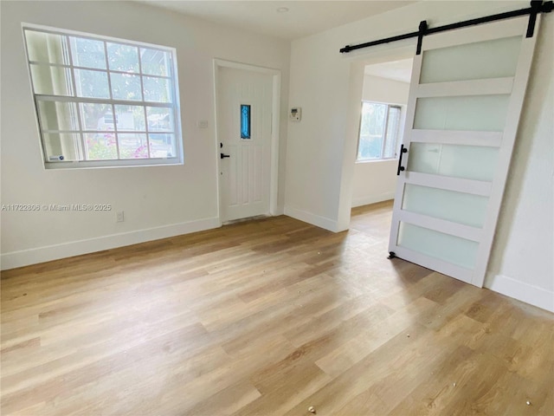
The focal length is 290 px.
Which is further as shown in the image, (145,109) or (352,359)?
(145,109)

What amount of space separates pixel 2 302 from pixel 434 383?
313 cm

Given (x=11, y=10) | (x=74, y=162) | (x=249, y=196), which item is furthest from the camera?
(x=249, y=196)

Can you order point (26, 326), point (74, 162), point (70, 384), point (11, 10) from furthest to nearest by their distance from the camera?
point (74, 162) > point (11, 10) > point (26, 326) > point (70, 384)

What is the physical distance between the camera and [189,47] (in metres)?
3.41

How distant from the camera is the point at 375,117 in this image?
5.63m

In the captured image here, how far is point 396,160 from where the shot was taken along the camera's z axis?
238 inches

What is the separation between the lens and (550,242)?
2.32m

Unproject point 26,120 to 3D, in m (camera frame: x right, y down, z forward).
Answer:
(-2.30, -0.80, 2.67)

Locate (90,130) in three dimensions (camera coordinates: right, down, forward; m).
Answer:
(-1.96, -0.82, 3.06)

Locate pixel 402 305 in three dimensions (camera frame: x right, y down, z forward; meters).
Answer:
(1.03, 0.79, 2.37)

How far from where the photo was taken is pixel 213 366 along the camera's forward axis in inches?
67.8

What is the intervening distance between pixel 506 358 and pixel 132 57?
4.21m

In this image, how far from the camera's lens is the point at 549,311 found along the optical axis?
7.69ft

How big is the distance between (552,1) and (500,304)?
7.59ft

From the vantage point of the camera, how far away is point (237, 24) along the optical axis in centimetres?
356

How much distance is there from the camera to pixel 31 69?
2.71 metres

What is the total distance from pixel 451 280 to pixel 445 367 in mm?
1263

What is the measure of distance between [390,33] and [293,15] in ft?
3.53

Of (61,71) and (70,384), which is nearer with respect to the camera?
(70,384)

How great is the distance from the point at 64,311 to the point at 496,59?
397cm

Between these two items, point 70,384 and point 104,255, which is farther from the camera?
point 104,255

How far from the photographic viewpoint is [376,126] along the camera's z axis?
18.8ft
